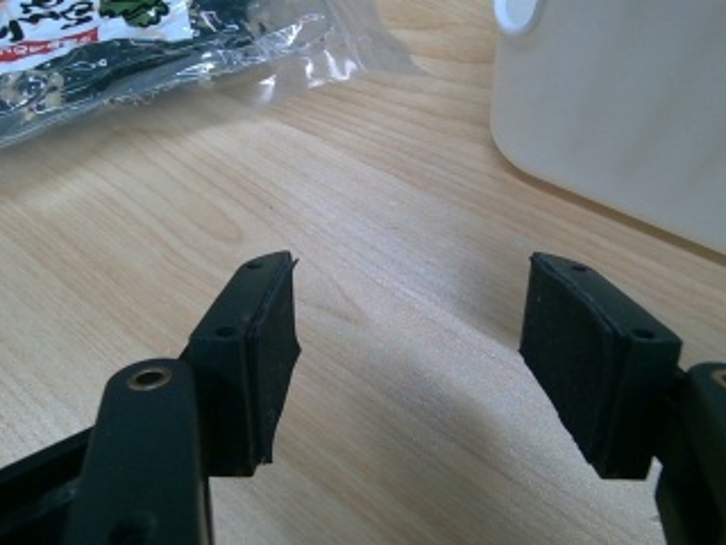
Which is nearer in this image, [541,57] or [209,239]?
[541,57]

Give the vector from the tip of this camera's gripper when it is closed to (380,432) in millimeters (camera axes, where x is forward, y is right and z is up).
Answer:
(16, -5, -33)

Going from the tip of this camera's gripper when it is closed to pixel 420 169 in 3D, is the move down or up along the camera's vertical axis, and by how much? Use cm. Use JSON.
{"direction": "up", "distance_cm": 4.4}

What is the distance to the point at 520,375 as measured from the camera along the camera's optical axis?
13.3 cm

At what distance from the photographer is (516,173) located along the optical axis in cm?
16.5

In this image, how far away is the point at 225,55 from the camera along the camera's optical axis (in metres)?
0.191

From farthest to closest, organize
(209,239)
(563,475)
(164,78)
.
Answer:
(164,78), (209,239), (563,475)

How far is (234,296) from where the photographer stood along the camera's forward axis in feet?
0.278

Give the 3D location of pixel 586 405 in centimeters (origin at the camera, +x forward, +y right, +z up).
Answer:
(8.0, 3.7, -2.2)

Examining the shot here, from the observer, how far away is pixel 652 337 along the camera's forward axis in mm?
72

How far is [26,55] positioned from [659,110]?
0.682ft

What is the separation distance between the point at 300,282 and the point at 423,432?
0.057m

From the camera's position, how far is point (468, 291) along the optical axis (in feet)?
0.479

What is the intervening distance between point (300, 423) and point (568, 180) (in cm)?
10.8

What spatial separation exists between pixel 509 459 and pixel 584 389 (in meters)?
0.050

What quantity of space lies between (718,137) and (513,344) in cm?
7.1

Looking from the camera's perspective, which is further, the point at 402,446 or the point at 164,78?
the point at 164,78

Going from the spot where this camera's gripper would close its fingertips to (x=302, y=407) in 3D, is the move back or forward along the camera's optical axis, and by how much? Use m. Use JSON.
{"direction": "forward", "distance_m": 0.020}

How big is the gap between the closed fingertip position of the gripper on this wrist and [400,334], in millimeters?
30

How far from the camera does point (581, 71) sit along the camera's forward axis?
124mm

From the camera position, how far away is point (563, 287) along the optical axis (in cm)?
8.8

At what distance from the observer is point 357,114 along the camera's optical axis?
183 mm

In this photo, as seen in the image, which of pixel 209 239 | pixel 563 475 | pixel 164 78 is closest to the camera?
pixel 563 475

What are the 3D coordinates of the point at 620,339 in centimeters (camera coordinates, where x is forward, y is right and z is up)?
(7.2, 3.8, -1.0)

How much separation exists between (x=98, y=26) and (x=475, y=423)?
0.194 m

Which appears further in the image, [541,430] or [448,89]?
[448,89]

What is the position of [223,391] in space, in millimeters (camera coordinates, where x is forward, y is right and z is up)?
(73, -21, -18)
